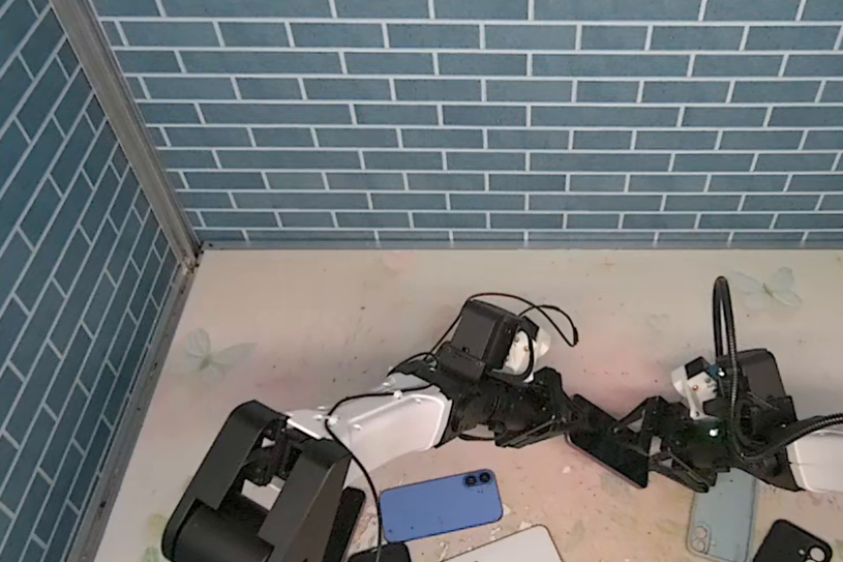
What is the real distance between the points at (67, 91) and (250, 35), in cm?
23.5
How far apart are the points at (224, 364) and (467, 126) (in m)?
0.486
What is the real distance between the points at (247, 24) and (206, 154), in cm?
24.0
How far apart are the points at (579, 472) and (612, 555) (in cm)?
11.6
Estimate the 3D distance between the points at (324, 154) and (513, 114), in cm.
29.4
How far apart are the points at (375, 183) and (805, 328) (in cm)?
69.3
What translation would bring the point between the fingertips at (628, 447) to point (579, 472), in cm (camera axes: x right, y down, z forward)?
-6.0, 3.5, 2.0
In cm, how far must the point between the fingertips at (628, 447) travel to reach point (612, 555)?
13.3
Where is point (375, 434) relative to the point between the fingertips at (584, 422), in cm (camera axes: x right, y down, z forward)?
-19.1, -3.8, -32.6
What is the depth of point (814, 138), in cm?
111.5
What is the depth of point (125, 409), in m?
1.096
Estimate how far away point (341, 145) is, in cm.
112.0
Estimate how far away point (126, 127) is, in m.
1.065
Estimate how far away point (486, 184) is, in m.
1.175
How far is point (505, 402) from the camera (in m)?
0.820
